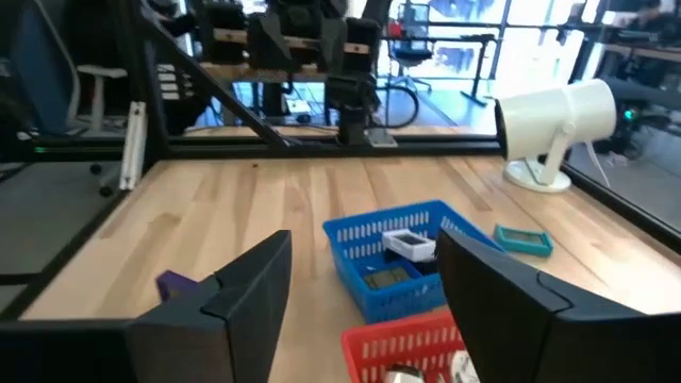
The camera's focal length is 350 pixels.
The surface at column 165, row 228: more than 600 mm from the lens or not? nope
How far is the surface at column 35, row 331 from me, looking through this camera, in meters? It's about 0.034 m away.
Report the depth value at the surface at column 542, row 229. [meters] That's 0.468 m.
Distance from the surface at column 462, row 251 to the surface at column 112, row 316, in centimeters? Around 35.0 cm, point to point.
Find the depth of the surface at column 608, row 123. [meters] Roughly 0.514 m.
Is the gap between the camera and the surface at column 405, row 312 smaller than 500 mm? yep
